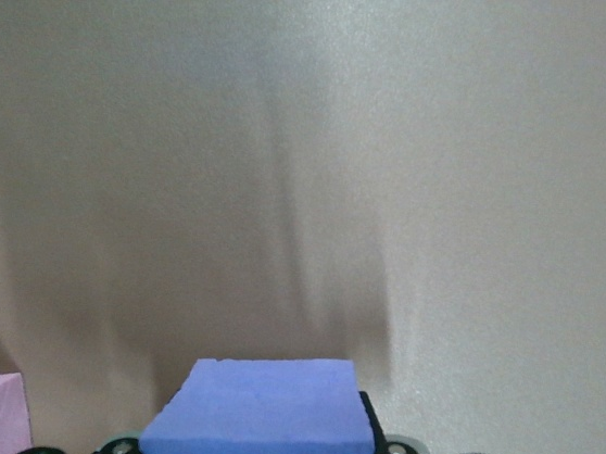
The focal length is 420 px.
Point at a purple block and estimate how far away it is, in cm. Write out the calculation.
Location: (257, 440)
Endpoints: (140, 440), (373, 440)
Apparent size = 373 − 140 = 233 px
True size ≈ 6.0 cm
Depth = focal length × true size ÷ apparent size = 420 × 6.0 ÷ 233 = 10.8 cm
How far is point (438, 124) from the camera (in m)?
0.161
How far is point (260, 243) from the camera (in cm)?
16.4
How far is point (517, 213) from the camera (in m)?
0.163
